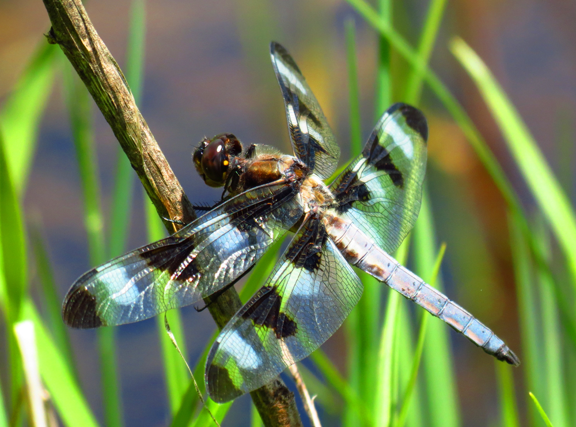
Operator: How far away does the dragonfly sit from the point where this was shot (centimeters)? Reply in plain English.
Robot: The dragonfly sits about 8.2 cm away.
